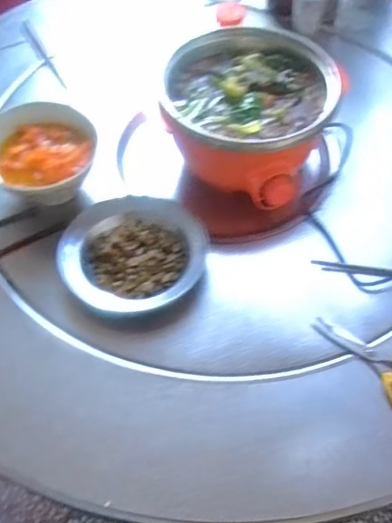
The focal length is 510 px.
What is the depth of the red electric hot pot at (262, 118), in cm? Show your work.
Edges: (279, 28), (209, 186)
Real span ≈ 26.0 cm
Apparent span = √((279 − 209)² + (186 − 28)²) = 173 px
Distance = focal length × real span / apparent span = 510 × 26.0 / 173 = 76.6 cm
